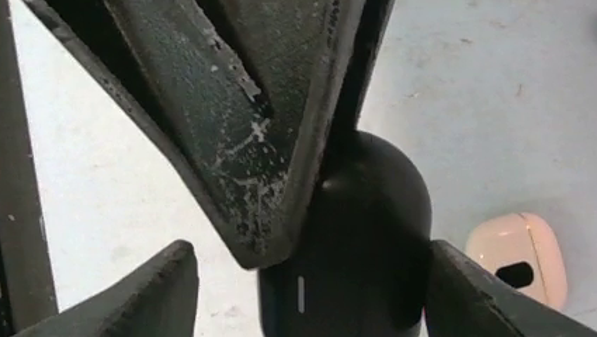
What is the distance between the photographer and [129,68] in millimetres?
112

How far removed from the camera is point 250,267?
5.01 inches

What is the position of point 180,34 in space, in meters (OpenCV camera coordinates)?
(-0.021, -0.024, 0.107)

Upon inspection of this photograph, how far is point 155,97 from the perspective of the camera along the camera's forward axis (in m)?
0.115

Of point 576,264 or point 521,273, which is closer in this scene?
point 521,273

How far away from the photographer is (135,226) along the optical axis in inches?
11.42

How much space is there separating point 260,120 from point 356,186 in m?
0.027

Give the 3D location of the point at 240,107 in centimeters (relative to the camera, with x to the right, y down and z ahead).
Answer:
(-1.0, -1.1, 11.0)

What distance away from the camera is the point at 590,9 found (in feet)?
1.031

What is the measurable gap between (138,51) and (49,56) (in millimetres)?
201

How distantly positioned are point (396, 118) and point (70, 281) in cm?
17.6

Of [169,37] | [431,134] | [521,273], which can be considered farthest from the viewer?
[431,134]

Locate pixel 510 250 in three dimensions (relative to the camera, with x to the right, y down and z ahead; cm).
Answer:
(10.0, 3.9, 28.2)

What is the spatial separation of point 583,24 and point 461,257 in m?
0.239

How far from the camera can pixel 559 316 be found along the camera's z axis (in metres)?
0.091

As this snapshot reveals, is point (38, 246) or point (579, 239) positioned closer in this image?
point (38, 246)

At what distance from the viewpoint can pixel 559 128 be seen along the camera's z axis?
31.0cm

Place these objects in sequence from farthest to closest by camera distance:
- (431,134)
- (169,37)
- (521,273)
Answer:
(431,134), (521,273), (169,37)

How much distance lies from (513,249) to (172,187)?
165 mm

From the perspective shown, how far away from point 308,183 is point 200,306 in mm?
193

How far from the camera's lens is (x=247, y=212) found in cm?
12.0

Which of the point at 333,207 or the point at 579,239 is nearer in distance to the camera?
the point at 333,207

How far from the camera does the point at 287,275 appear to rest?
0.133m
